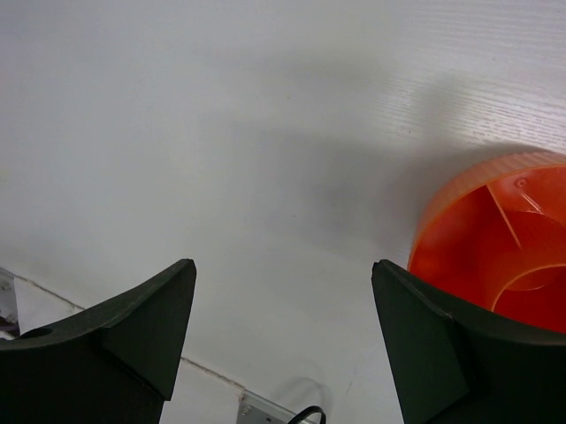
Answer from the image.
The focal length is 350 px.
How far apart, point to point, are pixel (378,279) and pixel (133,56) (centimetres)? Round it. About 35 centimeters
From this vantage point, how far off is pixel (378,279) (centimetres)? Round it. About 14 centimeters
Can you measure pixel (515,68) to pixel (84,167) (centimetres)? Round it. About 45 centimeters
Measure how far pixel (209,218) and pixel (527,209) are from each other. Answer in centimetres. Round it. About 29 centimeters
Tell me the distance from the camera to pixel (84,167). Answer in centimetres. Round it. About 42 centimeters
